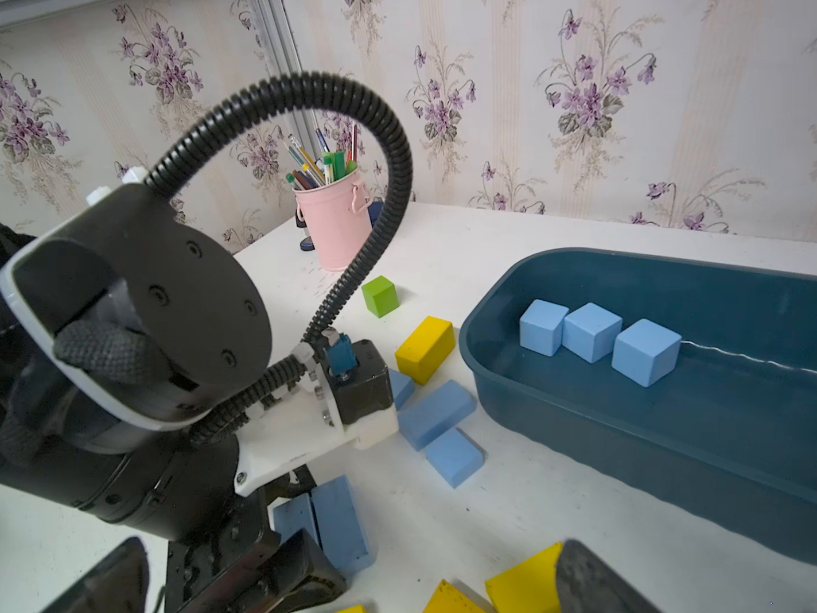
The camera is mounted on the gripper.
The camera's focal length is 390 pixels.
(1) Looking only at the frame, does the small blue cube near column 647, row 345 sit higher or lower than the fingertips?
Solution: Higher
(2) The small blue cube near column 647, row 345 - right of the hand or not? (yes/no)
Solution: Yes
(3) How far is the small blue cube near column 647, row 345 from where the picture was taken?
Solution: Approximately 288 mm
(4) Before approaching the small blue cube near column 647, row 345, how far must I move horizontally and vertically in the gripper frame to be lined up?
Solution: Right by 216 mm and down by 43 mm
